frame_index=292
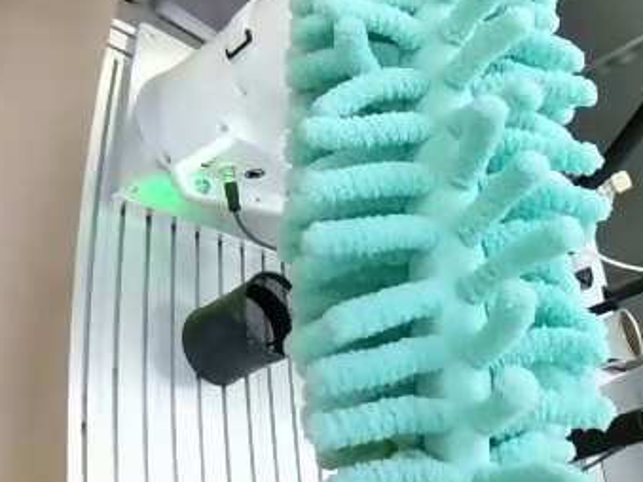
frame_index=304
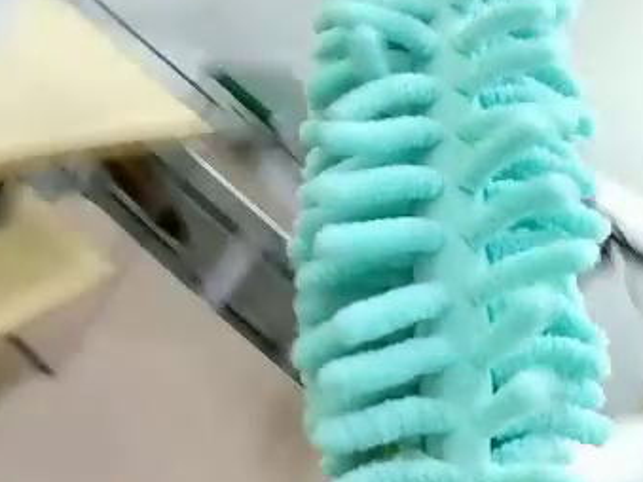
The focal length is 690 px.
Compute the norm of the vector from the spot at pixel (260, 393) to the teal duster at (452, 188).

The segment joining the spot at pixel (260, 393) and the teal duster at (452, 188) has a length of 91.3 cm.

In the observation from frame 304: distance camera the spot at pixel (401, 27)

Relative to the camera, the spot at pixel (401, 27) sits at a depth of 12.6 cm.

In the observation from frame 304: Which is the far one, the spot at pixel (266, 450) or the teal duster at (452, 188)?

In terms of distance to the camera, between the spot at pixel (266, 450) and the teal duster at (452, 188) the larger belongs to the spot at pixel (266, 450).

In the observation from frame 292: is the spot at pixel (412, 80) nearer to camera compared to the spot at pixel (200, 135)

yes

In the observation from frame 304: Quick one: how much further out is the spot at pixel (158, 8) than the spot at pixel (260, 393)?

The distance from the camera to the spot at pixel (158, 8) exceeds that to the spot at pixel (260, 393) by 177.1 cm.

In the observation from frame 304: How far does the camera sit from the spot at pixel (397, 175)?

The spot at pixel (397, 175) is at a depth of 11.8 cm.

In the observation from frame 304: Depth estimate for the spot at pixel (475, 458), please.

The spot at pixel (475, 458) appears at a camera distance of 10.7 cm.

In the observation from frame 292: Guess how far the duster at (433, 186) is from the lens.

Looking through the camera, the duster at (433, 186) is about 12.0 cm away.

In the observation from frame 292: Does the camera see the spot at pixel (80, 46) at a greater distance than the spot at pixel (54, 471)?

yes

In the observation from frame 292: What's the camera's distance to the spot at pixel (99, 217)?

The distance between the camera and the spot at pixel (99, 217) comes out to 63.7 cm.

